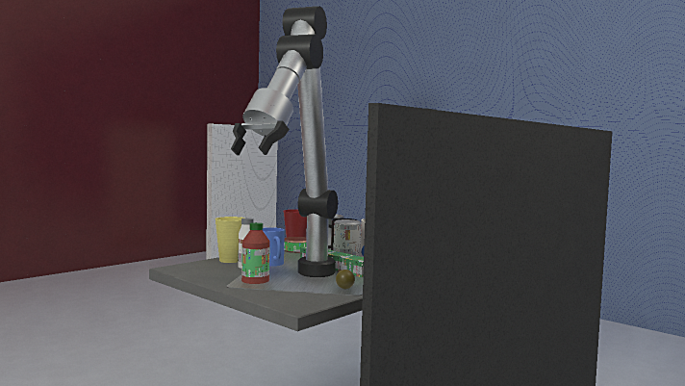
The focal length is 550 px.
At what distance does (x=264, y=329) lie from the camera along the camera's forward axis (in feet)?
9.312

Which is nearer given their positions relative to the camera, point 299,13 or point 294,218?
point 299,13

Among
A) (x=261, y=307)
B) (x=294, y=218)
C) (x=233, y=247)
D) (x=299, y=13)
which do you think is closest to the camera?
(x=261, y=307)

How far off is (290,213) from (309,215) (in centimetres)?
40.8

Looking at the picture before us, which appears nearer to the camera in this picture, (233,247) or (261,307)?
(261,307)

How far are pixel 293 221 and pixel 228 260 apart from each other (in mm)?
324

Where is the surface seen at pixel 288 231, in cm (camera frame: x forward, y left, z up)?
(174.7, 17.2, -12.2)

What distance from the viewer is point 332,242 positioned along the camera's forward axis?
1567mm

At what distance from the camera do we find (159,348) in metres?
2.544

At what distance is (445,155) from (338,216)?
777mm

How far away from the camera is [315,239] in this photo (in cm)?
132.6

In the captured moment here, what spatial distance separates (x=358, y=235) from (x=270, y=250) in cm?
23.7

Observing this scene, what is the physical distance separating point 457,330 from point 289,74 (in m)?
0.615

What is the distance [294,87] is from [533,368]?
3.113ft

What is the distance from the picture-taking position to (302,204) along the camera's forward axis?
4.336 ft

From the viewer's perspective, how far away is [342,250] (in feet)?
4.827

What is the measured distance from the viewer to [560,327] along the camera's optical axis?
1.560 metres

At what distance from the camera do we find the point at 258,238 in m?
1.242

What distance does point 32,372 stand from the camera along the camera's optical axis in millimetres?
2262

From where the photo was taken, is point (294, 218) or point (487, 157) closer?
point (487, 157)

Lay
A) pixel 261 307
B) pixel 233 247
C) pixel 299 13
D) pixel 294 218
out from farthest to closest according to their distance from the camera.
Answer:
1. pixel 294 218
2. pixel 233 247
3. pixel 299 13
4. pixel 261 307

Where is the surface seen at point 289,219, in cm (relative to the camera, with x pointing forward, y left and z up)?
(173.5, 16.8, -8.5)

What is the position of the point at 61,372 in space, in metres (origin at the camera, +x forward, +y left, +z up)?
(2.269, 1.150, -0.732)
